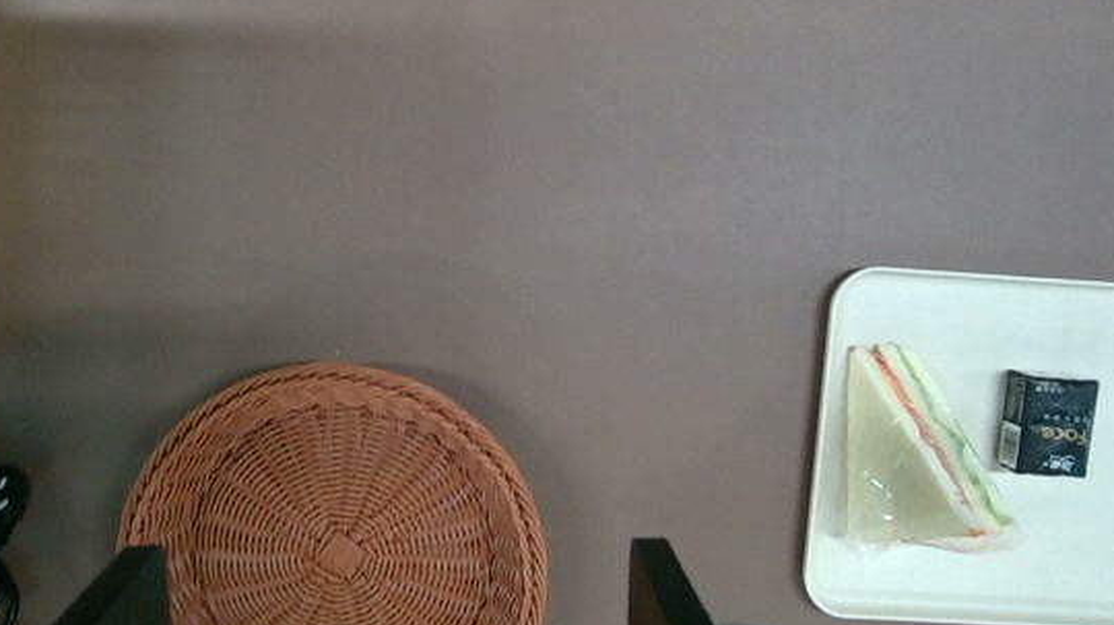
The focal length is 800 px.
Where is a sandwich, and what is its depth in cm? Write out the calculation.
Position in the image: (914, 456)
Edge pixels: (929, 374), (929, 545)
Size in the image = 545 - 374 = 171 px
True size ~ 12.3 cm
Depth = focal length * true size / size in the image = 800 * 12.3 / 171 = 57.5 cm
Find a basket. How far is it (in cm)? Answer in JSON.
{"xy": [335, 557], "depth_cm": 58.1}
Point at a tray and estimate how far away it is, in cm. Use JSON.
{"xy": [1079, 580], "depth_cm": 60.9}
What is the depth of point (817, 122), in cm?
57.9
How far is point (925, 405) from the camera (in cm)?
56.6
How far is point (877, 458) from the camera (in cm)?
58.6
